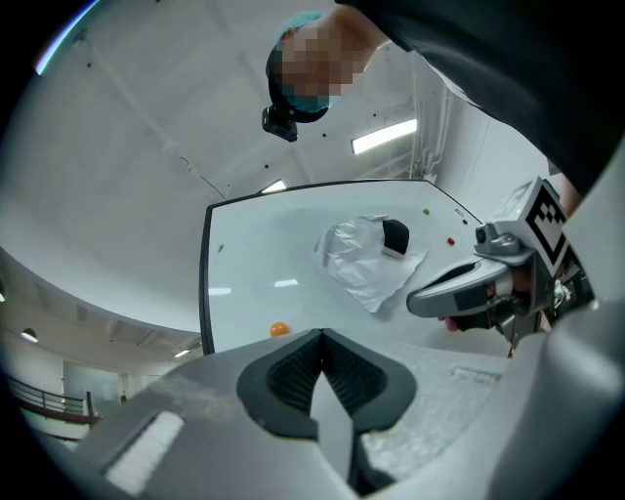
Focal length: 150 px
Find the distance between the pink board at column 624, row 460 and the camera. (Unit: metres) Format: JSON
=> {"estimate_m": null}
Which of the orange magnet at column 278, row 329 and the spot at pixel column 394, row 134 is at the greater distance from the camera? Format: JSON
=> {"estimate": "spot at pixel column 394, row 134"}
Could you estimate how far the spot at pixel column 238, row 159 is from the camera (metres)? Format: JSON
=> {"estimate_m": 1.94}
